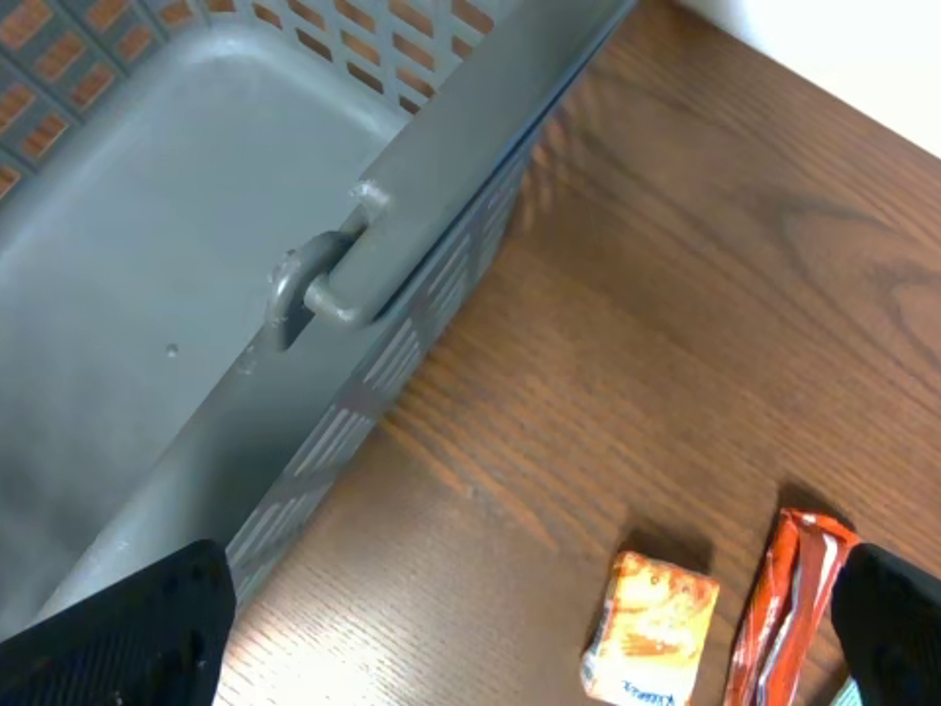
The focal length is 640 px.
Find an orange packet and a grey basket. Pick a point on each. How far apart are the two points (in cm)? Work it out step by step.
Orange packet: pixel (643, 655), depth ≈ 32.1 cm
Grey basket: pixel (155, 369), depth ≈ 32.0 cm
Gap across the image ≈ 28.6 cm
Depth gap = 32.1 − 32.0 = 0.1 cm
Straight-line distance = √(gap across the image² + depth gap²) = √(28.6² + 0.1²) = 28.6 cm
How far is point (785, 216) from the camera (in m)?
0.408
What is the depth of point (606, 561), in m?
0.360
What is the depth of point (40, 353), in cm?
31.4
